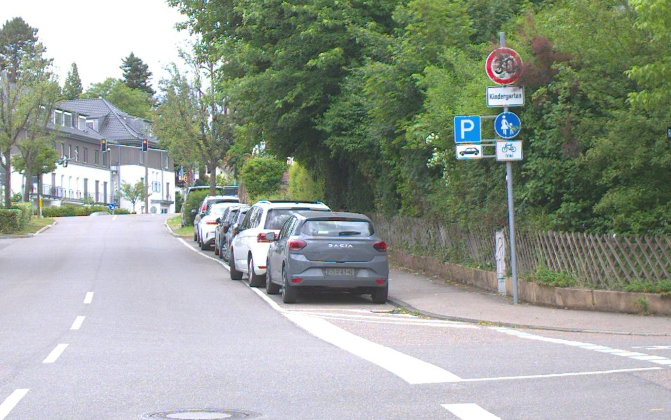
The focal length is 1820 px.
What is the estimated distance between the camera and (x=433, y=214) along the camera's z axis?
131 ft

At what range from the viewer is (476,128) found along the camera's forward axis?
2909cm

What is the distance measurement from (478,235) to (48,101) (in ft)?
129

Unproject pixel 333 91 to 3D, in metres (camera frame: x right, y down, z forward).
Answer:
(-0.06, -2.97, 45.94)

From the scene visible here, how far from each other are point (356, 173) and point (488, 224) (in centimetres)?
2023

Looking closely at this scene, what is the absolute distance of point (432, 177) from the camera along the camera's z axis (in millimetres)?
38012

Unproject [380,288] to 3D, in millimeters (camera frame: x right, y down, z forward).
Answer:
(753, 1305, 30552)

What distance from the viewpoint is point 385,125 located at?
38396 millimetres

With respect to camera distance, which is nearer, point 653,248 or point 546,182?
point 653,248

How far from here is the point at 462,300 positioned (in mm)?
29607

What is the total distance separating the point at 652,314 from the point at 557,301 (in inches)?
99.2

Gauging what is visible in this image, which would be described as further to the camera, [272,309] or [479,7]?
[479,7]

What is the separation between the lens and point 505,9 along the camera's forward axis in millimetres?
38388

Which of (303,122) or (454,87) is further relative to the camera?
(303,122)

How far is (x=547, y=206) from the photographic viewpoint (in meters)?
29.7

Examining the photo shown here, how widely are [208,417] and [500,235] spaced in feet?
63.8

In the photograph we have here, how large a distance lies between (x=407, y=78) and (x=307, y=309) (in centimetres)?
950

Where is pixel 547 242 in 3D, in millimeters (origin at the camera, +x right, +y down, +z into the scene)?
(3360, 507, 29008)

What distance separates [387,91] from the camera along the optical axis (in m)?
37.4

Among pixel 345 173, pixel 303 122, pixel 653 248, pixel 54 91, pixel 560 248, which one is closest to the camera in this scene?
pixel 653 248

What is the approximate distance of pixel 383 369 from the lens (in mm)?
16514

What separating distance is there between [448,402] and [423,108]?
24.2 metres

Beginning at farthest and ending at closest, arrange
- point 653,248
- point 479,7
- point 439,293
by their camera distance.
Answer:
point 479,7
point 439,293
point 653,248
